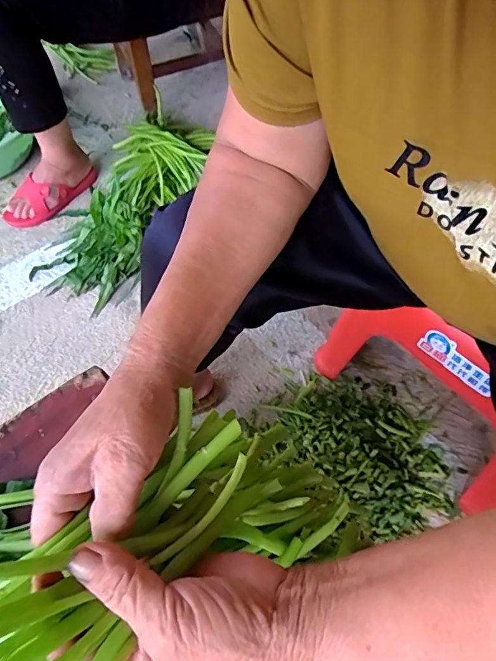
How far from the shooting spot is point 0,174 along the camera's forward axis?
1.133 m

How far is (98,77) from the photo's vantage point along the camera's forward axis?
4.568 ft

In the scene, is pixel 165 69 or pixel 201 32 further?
pixel 201 32

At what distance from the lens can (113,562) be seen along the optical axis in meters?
0.207

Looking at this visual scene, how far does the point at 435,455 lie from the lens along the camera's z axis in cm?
73.2

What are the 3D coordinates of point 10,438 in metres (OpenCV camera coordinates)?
(-0.226, 0.102, 0.419)

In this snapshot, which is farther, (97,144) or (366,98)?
(97,144)

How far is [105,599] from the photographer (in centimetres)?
20.1

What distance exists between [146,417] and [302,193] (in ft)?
0.696

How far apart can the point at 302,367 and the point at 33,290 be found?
59.2 cm

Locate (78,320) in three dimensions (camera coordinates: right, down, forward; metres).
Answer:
(-0.344, -0.020, 0.895)

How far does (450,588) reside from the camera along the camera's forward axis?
0.656 ft

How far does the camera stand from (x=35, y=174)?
3.384 feet

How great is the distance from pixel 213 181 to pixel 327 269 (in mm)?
153

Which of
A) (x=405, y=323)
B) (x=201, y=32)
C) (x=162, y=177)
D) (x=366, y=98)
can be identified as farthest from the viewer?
(x=201, y=32)

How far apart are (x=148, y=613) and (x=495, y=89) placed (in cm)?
27.1

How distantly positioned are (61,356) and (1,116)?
76.4 cm

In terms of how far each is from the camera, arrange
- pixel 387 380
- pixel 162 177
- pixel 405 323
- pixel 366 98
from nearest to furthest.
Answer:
pixel 366 98, pixel 405 323, pixel 387 380, pixel 162 177

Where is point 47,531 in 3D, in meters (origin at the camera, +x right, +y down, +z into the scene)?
(-0.108, 0.108, 0.238)

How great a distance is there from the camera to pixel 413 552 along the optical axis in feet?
0.734

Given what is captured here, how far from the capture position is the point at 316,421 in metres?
0.754

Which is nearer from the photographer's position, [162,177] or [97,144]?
[162,177]

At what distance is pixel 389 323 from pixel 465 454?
12.45 inches
